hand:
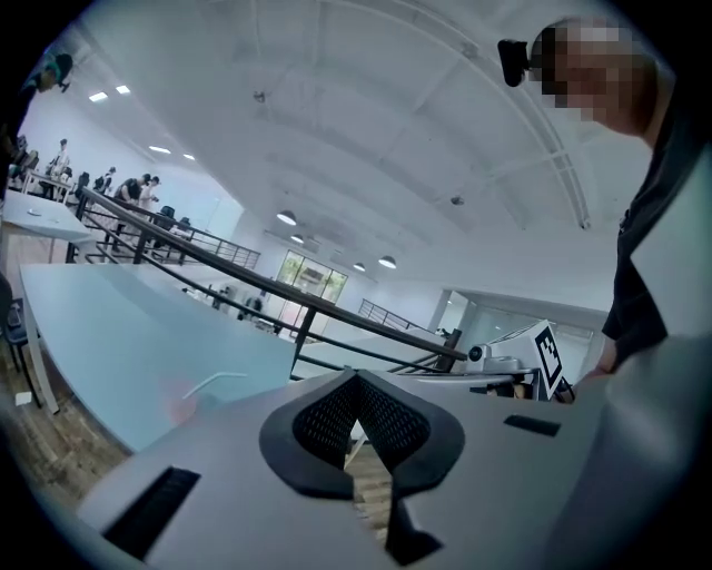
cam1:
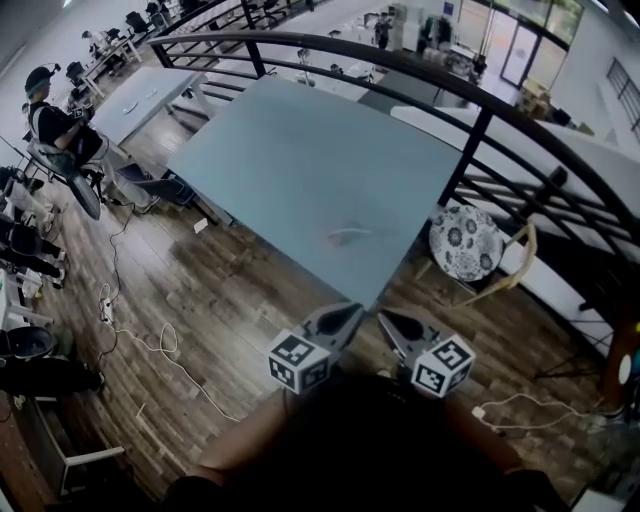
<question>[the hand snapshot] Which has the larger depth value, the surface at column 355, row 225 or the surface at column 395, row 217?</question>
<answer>surface at column 355, row 225</answer>
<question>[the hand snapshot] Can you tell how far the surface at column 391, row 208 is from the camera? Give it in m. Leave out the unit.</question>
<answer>4.10</answer>
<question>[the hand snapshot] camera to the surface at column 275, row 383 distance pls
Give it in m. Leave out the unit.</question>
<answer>0.53</answer>
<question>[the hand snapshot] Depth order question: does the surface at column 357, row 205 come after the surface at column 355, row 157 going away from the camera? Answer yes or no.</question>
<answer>Yes</answer>
